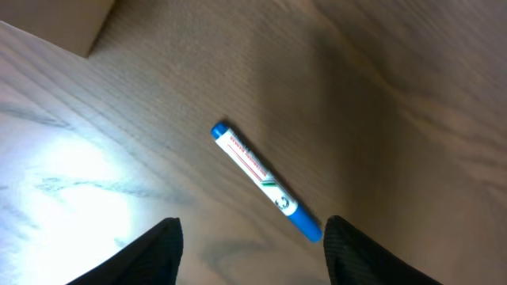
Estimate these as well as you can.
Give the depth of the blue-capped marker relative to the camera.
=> I'd say 20.7 centimetres.
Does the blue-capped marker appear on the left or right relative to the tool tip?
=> The blue-capped marker? left.
